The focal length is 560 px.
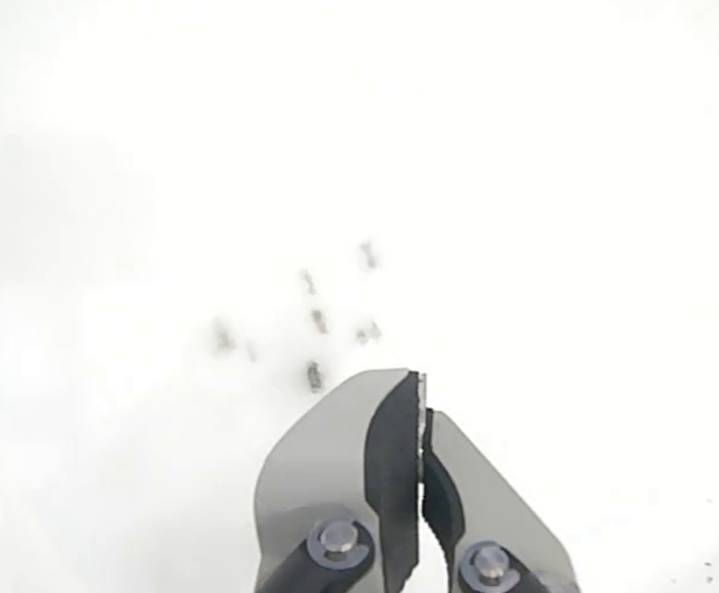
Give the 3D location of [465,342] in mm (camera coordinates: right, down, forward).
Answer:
(40, 17, 213)

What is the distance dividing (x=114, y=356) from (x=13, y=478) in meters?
0.047

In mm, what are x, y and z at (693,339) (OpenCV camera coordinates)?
(157, 17, 247)

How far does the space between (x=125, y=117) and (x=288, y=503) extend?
13.6 centimetres

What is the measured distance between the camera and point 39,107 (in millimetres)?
180

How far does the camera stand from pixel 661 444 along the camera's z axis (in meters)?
0.240

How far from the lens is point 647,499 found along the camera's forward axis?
238 millimetres

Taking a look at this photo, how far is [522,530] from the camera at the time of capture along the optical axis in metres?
0.089

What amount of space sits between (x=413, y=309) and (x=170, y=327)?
82 mm

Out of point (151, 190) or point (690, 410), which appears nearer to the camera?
point (151, 190)

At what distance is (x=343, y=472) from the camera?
0.100m

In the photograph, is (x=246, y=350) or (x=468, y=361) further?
(x=468, y=361)

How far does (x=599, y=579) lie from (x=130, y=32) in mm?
275

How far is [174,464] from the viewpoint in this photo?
0.182 meters

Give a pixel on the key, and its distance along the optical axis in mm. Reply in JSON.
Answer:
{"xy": [423, 423], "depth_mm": 123}

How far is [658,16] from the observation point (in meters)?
0.243

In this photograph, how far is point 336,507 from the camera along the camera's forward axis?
3.75 inches

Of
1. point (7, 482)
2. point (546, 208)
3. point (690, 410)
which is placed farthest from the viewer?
point (690, 410)
